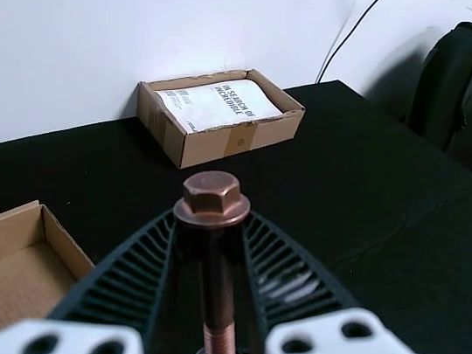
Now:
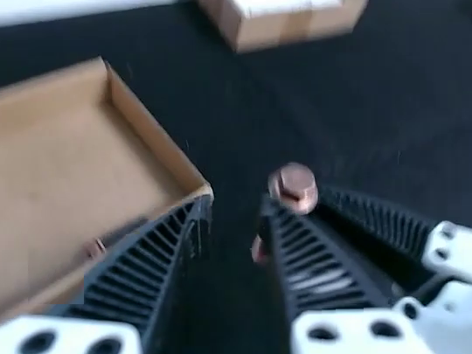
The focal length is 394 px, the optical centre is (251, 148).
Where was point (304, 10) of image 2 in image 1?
[246, 124]
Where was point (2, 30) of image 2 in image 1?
out of view
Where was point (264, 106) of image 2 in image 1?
hidden
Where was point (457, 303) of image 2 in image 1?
out of view
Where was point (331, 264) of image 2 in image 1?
on the gripper
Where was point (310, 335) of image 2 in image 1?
on the gripper
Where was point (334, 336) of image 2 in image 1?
on the gripper
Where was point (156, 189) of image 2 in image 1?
hidden
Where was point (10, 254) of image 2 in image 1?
out of view
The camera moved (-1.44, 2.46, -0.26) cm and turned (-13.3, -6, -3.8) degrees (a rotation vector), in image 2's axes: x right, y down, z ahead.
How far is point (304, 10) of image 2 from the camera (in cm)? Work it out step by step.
Match in image 1: (246, 124)
Lens distortion: small
Without the rotation = (246, 124) rotated by (13.3, 6, 3.8) degrees = (293, 30)
Disparity in y = 30 - 10 = 20 px
Pixels from centre = 30 - 148 = -118 px
Depth = (focal length × move down - pixels from centre × move ahead) / disparity = (394 × 2.46 - (-118) × (-0.26)) / 20 = (969.24 - 30.68) / 20 = 938.56 / 20 = 46.9 cm
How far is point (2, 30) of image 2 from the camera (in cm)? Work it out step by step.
Match in image 1: out of view, so can't triangulate
Depth by eye ≈ 42.7 cm
